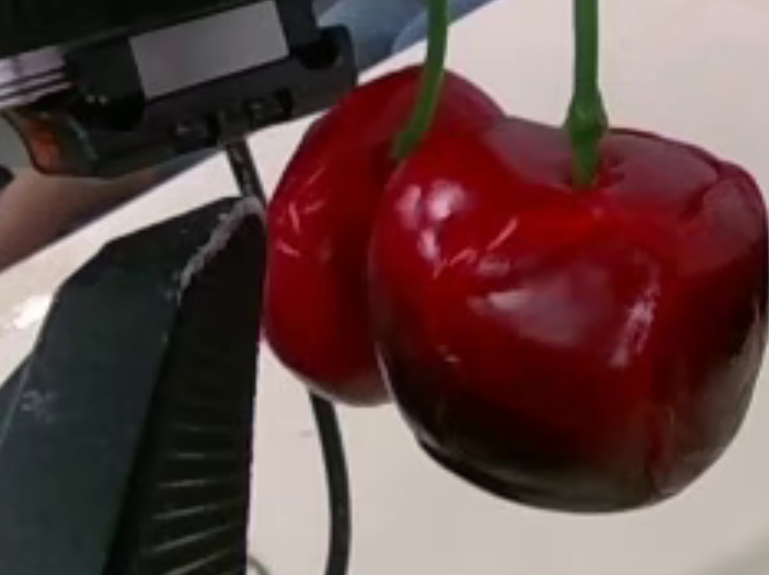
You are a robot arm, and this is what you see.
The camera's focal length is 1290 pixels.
The vertical direction in the picture that takes the red cherry at pixel (570,330) to the green stem at pixel (586,123) is up.
Horizontal centring requires the green stem at pixel (586,123) to move toward the left.
the way the red cherry at pixel (570,330) has to move sideways to be horizontally centred in the shot: left.
